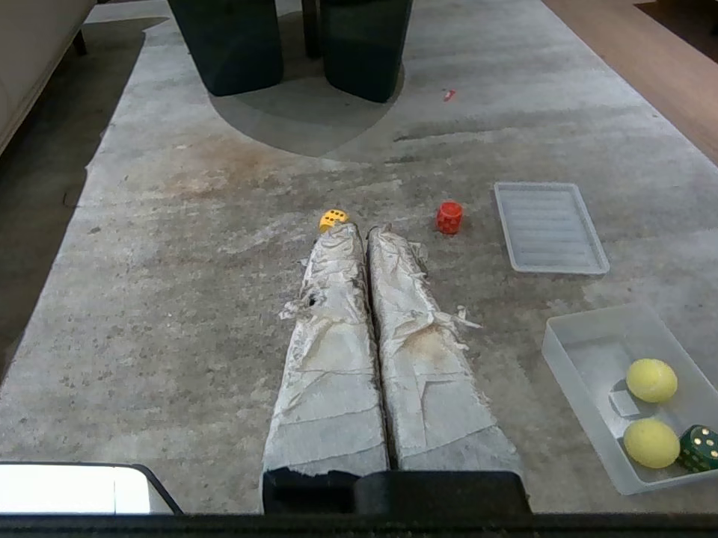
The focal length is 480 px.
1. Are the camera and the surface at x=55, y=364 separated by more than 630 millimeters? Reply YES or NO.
YES
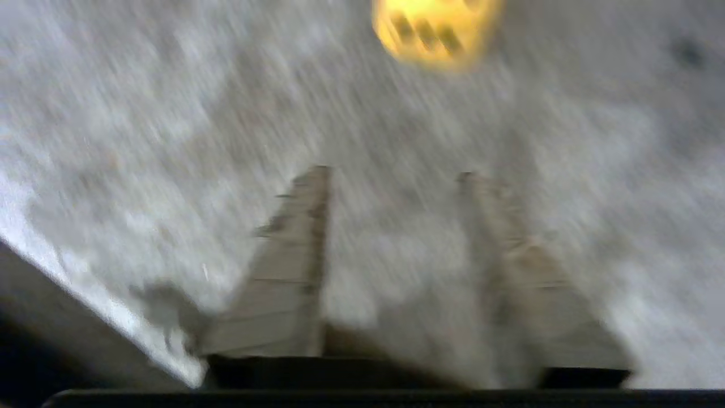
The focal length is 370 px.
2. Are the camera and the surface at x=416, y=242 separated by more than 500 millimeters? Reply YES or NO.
NO
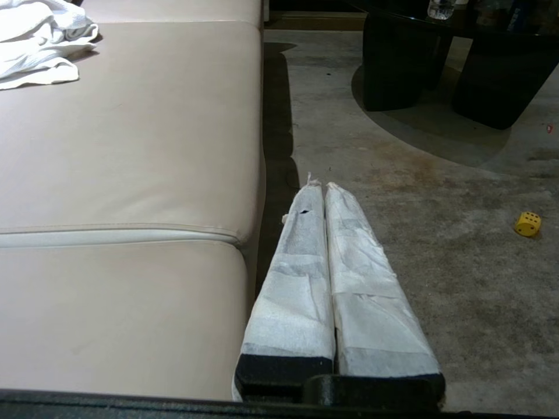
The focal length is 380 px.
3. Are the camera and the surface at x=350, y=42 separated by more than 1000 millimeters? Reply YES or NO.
YES
